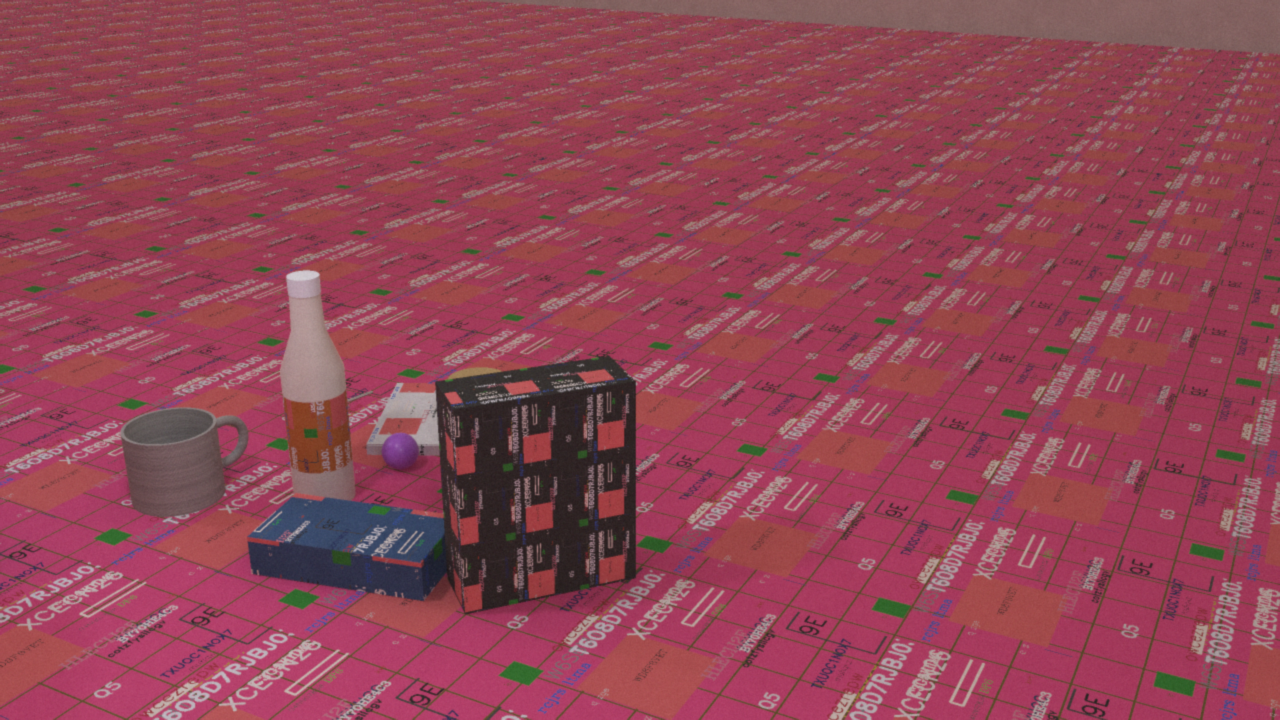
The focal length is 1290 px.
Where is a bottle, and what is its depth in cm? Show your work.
Location: (315, 398)
Endpoints: (282, 390), (345, 383)
Size in pixels = √((345 - 282)² + (390 - 383)²) = 63 px
Real size ≈ 5.8 cm
Depth = focal length · real size / size in pixels = 1290 · 5.8 / 63 = 118.8 cm
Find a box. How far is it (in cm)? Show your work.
Location: (538, 481)
Endpoints: (534, 367), (548, 596)
Size in pixels = √((548 - 534)² + (596 - 367)²) = 229 px
Real size ≈ 20.0 cm
Depth = focal length · real size / size in pixels = 1290 · 20.0 / 229 = 112.7 cm
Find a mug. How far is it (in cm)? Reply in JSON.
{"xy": [180, 464], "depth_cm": 123.5}
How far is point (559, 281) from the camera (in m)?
1.919
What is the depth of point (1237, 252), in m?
2.058
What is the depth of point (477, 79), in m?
3.544
